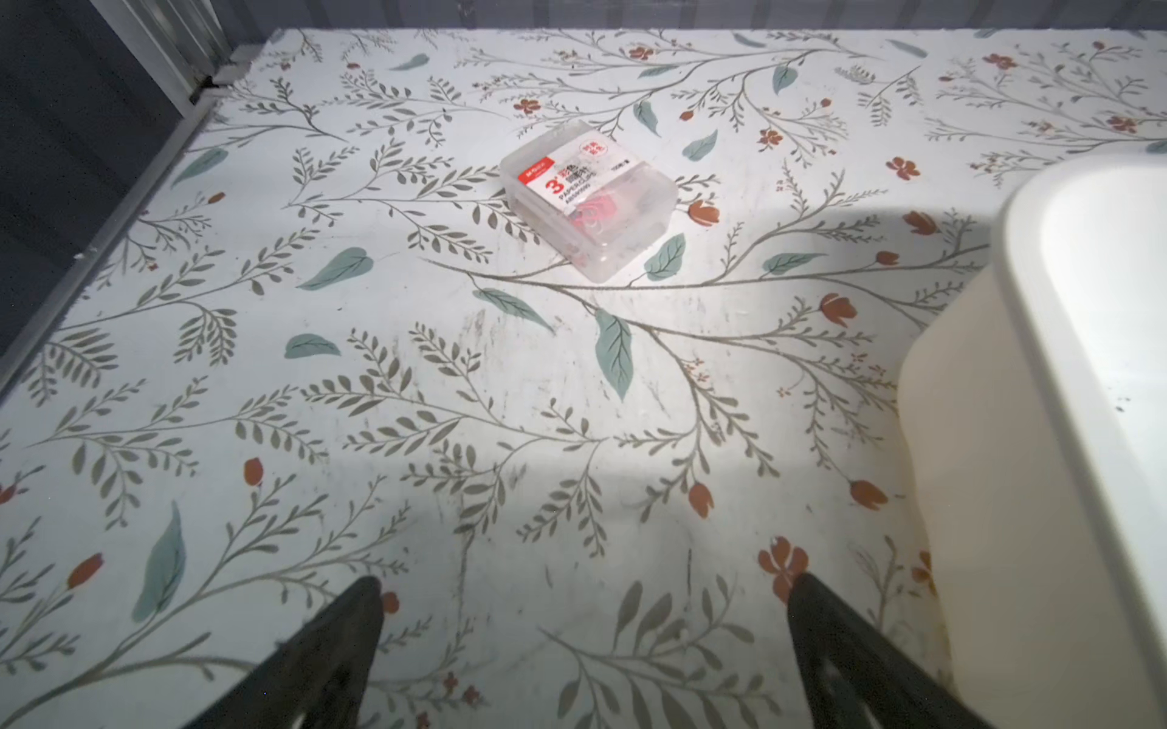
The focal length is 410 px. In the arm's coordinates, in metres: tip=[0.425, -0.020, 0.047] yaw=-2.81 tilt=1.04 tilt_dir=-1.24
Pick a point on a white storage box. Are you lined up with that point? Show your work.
White storage box: at (589, 195)
Spot straight below the gripper: (584, 606)
Error right in the picture: about 0.004 m
Error up in the picture: about 0.137 m
Picture right, in the arm's axes = (cos(yaw), sin(yaw)) = (cos(-2.81), sin(-2.81)) = (-0.946, -0.326)
Picture up, in the arm's axes = (-sin(yaw), cos(yaw)) = (0.326, -0.946)
Move = error right * picture right + error up * picture up = 0.004 * (-0.946, -0.326) + 0.137 * (0.326, -0.946) = (0.041, -0.131) m
Goal = tip + move = (0.425, -0.020) + (0.041, -0.131) = (0.466, -0.151) m
Length of the move = sqrt(0.041^2 + (-0.131)^2) = 0.137 m
Lined up (within 0.02 m)? 0.137 >= 0.02, so no
